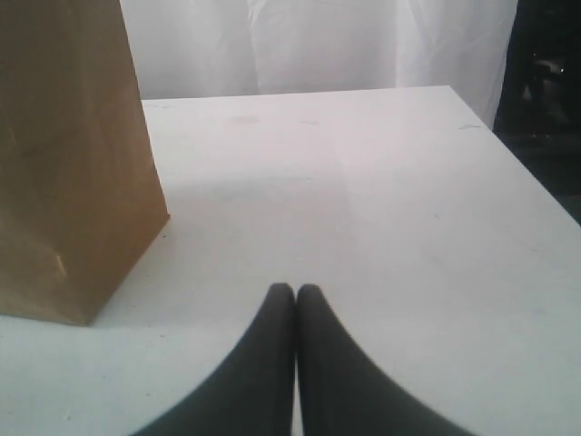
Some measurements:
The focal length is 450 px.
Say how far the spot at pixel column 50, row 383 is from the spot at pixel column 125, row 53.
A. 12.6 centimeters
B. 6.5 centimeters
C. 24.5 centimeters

C. 24.5 centimeters

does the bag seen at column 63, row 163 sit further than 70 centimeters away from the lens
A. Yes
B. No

B. No

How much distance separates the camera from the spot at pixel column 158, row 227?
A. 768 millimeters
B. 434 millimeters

B. 434 millimeters

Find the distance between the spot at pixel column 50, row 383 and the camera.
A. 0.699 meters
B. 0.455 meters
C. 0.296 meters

C. 0.296 meters

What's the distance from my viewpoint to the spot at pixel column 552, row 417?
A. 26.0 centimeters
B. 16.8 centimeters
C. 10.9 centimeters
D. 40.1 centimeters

A. 26.0 centimeters

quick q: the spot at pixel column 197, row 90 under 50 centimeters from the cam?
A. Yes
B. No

B. No

